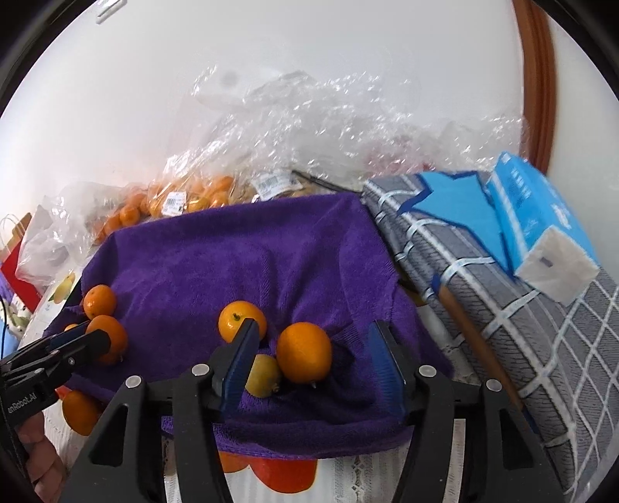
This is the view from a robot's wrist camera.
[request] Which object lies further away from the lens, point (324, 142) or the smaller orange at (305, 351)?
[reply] Point (324, 142)
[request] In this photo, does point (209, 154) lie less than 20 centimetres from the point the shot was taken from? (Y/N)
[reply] N
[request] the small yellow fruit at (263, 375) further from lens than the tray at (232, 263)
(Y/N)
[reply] N
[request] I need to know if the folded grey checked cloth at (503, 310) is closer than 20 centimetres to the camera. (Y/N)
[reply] Y
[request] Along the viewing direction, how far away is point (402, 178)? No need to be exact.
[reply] ~21 centimetres
